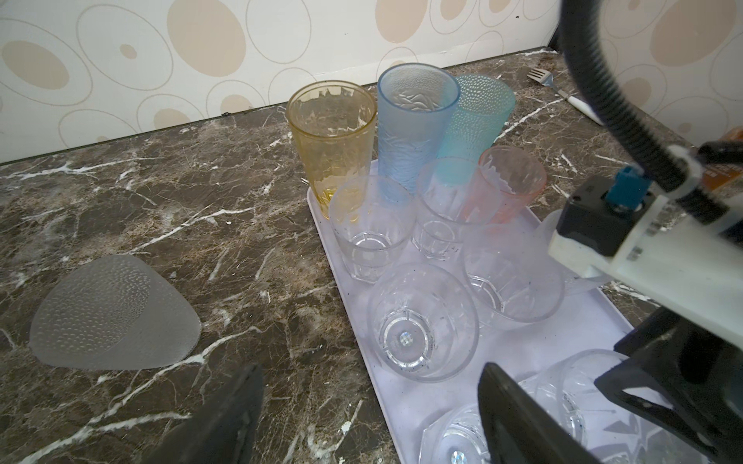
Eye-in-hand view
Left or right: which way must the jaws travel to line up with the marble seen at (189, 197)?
left
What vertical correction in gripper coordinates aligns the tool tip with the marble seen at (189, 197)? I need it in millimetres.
down 35 millimetres
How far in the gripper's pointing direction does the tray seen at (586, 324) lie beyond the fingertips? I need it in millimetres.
145 millimetres
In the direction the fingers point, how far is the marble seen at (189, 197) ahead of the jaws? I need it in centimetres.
28.9 centimetres
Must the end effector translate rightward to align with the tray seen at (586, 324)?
yes
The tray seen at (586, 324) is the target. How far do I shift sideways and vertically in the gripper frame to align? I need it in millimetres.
right 239 millimetres, down 122 millimetres
